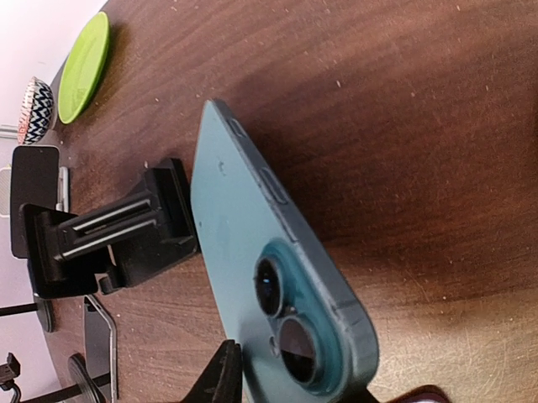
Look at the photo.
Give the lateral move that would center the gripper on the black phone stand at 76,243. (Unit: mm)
128 mm to the left
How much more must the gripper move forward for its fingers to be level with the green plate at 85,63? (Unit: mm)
Approx. 278 mm
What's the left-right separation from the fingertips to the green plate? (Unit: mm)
253 mm to the left
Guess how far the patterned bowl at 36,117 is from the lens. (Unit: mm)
Approx. 309 mm
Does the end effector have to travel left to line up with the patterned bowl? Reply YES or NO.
YES
